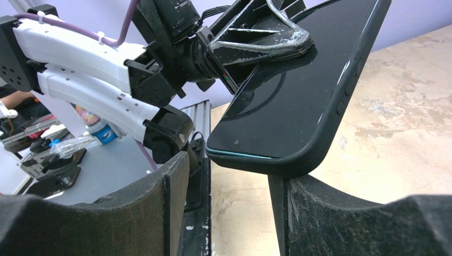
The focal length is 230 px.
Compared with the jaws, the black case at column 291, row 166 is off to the right.
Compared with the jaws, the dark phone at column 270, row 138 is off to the right.
